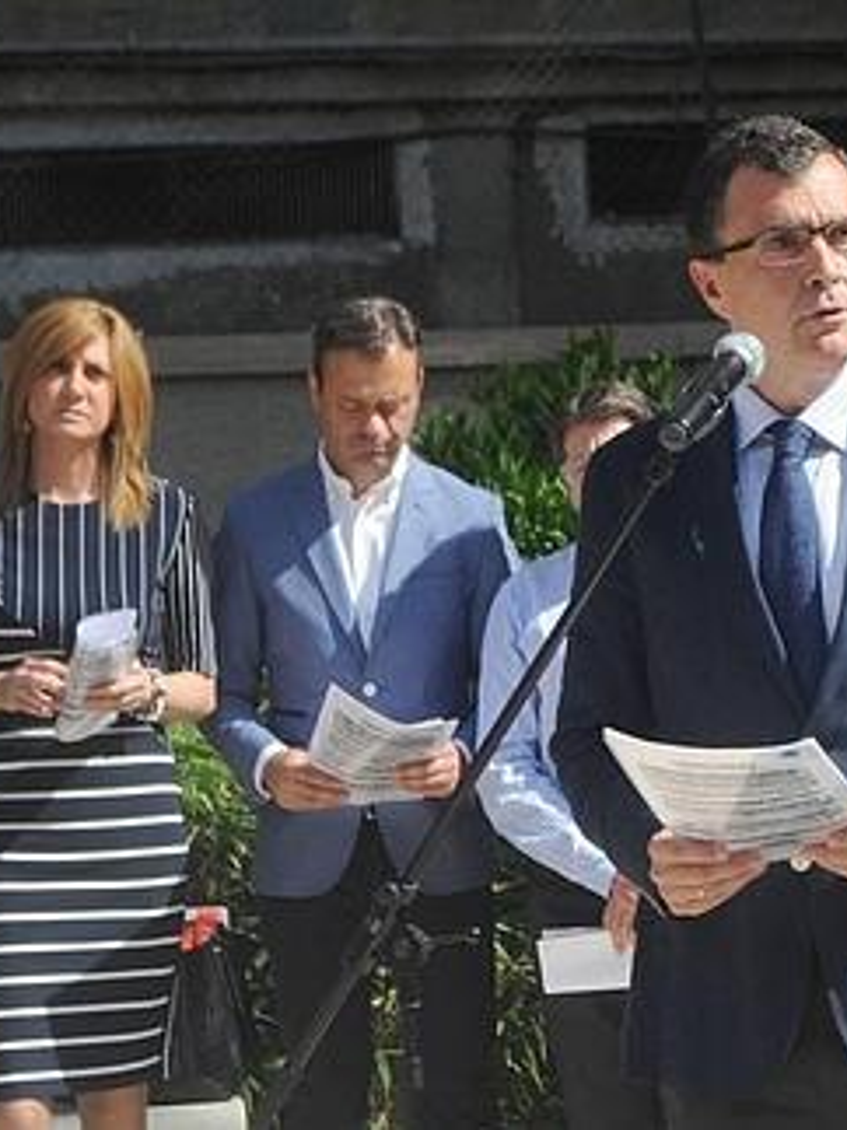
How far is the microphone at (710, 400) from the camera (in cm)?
478.9
